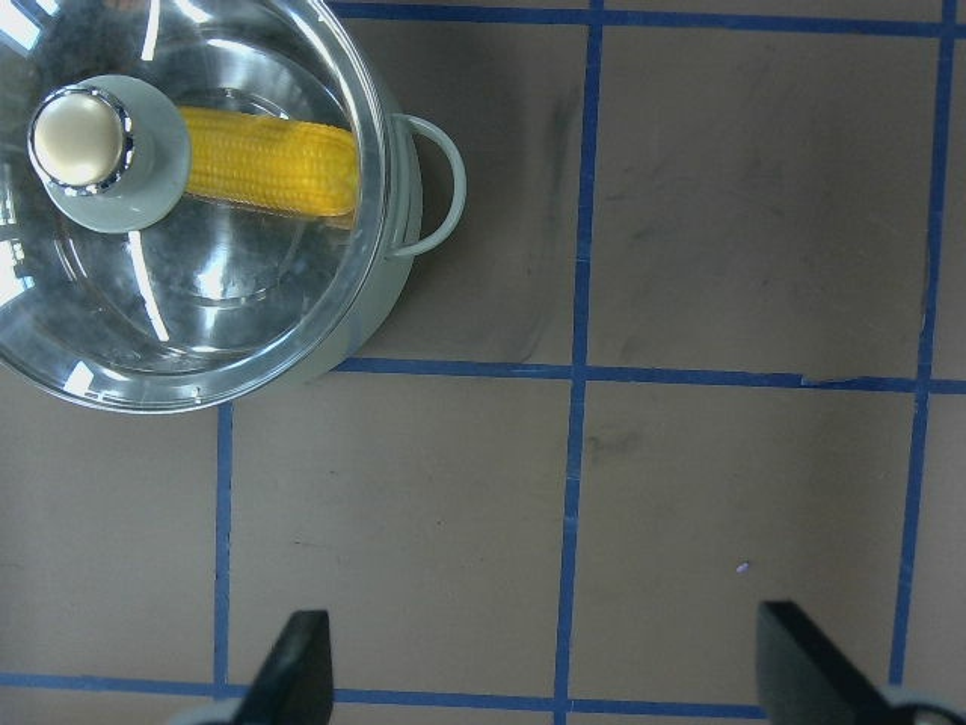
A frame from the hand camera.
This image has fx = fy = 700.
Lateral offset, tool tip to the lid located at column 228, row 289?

17.2 centimeters left.

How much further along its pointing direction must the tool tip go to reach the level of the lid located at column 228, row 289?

Roughly 27.9 centimeters.

